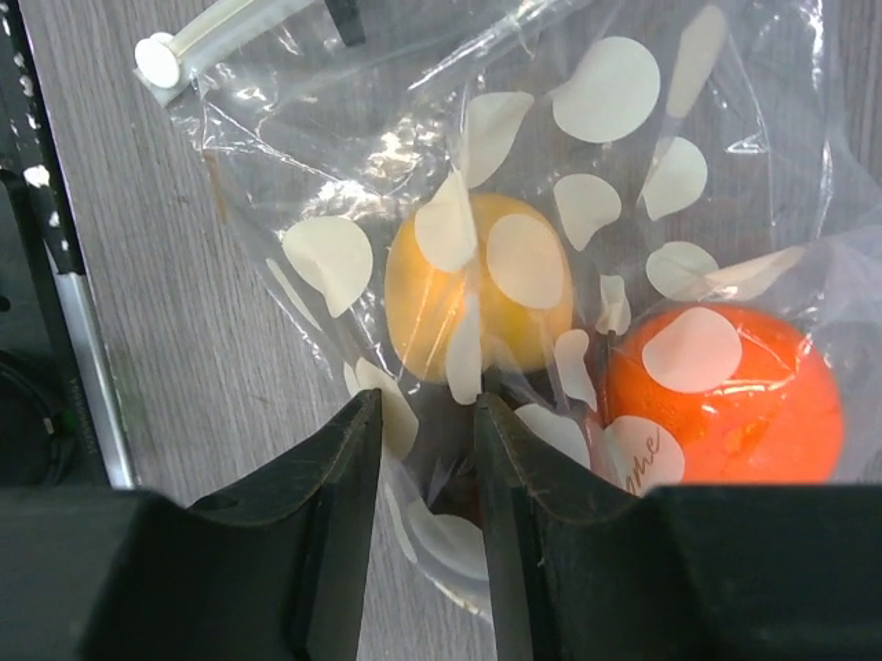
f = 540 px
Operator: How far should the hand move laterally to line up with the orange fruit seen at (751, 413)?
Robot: About 9.7 centimeters right, I think.
